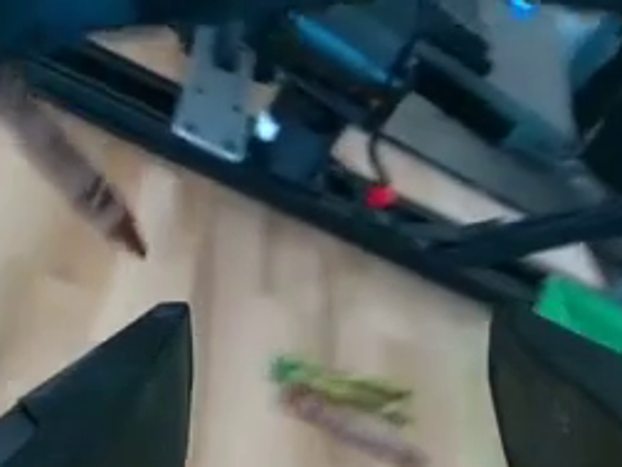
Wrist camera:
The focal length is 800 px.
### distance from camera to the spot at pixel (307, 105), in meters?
Close to 0.542 m.

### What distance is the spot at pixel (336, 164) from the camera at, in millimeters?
I'd say 614 mm.

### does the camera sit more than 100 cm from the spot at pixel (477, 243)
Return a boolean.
false

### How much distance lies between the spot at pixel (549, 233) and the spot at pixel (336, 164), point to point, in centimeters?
approx 16.4 cm

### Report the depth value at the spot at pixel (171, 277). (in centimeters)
It's 45.9 cm away.

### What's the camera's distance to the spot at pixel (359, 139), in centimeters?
Roughly 66.8 cm.

